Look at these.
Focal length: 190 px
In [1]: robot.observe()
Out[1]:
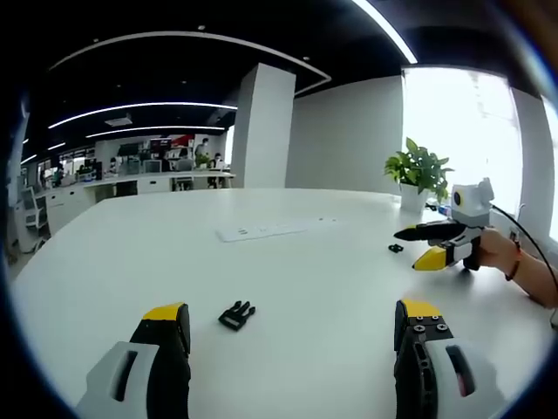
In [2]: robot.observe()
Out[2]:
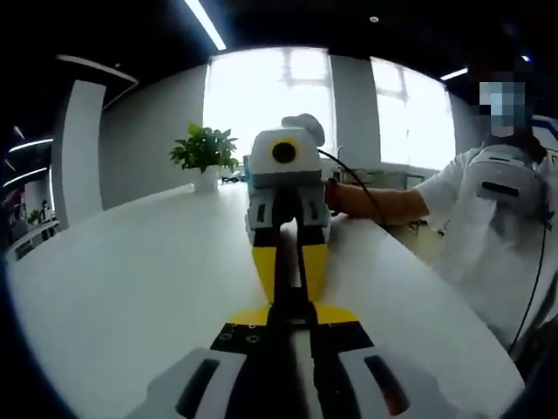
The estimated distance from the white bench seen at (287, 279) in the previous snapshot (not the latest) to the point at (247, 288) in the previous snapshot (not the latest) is 5 cm.
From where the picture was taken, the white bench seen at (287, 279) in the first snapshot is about 20 cm away.
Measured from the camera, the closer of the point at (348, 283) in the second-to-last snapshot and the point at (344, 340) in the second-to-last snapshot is the point at (344, 340) in the second-to-last snapshot.
